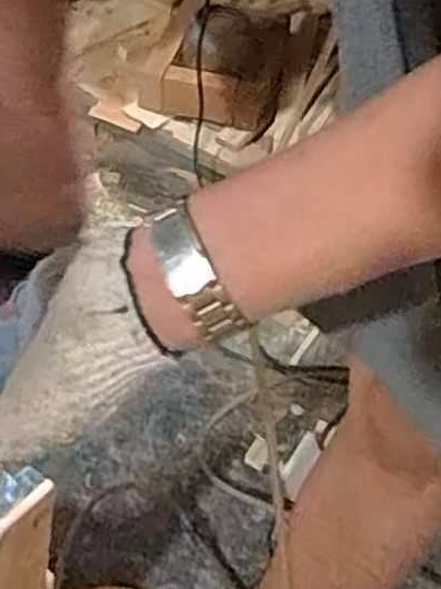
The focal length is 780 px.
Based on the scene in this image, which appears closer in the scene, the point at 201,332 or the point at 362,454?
the point at 201,332

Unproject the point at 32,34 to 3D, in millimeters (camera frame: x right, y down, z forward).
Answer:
(-97, -134, 381)

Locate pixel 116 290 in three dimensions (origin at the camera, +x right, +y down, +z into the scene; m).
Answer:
(-0.042, -0.002, 0.311)

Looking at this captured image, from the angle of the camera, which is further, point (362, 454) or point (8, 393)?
point (362, 454)

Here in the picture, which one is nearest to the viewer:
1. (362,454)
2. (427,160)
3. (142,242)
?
(427,160)

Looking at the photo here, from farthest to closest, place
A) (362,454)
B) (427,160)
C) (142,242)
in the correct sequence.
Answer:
(362,454)
(142,242)
(427,160)

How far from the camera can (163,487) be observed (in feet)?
3.296

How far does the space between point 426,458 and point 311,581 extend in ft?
0.580

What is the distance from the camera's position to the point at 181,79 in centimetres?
123.4

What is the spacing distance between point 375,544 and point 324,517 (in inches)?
2.23

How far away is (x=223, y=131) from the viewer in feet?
4.142

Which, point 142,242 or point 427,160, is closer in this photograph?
point 427,160

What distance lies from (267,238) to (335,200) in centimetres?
2.9

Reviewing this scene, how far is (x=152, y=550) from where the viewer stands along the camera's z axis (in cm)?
94.5

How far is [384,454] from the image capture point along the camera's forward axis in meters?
0.542

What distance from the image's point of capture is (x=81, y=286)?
1.043ft

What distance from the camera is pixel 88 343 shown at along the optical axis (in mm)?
314

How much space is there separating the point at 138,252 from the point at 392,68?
148 mm

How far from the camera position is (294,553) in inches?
26.51

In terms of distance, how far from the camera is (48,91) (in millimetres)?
425

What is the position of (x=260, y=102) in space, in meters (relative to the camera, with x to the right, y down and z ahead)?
(0.066, -0.314, 1.247)

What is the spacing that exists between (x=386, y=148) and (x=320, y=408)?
33.80 inches

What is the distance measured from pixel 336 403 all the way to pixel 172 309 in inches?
33.41
